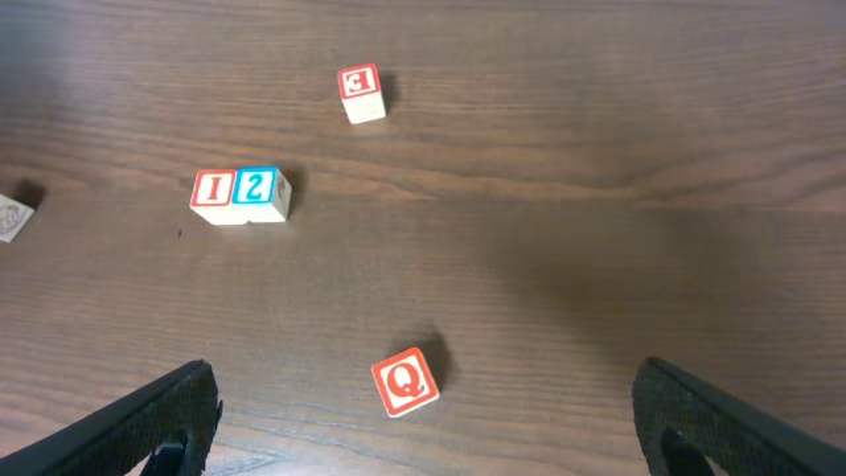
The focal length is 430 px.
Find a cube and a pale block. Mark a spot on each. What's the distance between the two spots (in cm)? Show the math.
Cube: at (360, 85), depth ≈ 32.5 cm
Pale block: at (213, 206), depth ≈ 29.7 cm
Offset in the image plane ≈ 13.6 cm
Depth offset = 32.5 - 29.7 = 2.8 cm
Distance = √(offset in the image plane² + depth offset²) = √(13.6² + 2.8²) = 13.9 cm
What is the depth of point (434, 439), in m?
0.26
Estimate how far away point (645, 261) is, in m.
0.28
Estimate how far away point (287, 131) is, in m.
0.35
